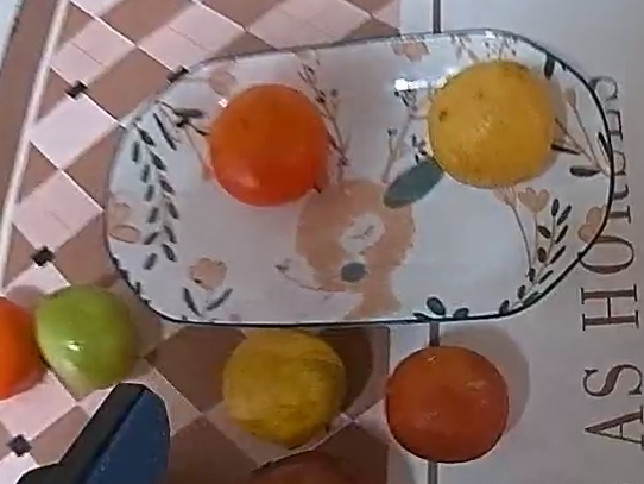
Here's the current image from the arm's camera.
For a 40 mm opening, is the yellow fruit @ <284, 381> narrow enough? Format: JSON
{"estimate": false}
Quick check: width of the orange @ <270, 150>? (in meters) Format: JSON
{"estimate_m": 0.062}
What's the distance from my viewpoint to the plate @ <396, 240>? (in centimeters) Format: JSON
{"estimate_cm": 38.1}
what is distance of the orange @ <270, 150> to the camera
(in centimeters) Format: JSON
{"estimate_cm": 35.9}
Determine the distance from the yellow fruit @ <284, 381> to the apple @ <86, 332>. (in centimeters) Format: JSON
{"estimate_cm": 12.0}
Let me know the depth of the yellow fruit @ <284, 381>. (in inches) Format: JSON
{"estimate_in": 12.4}
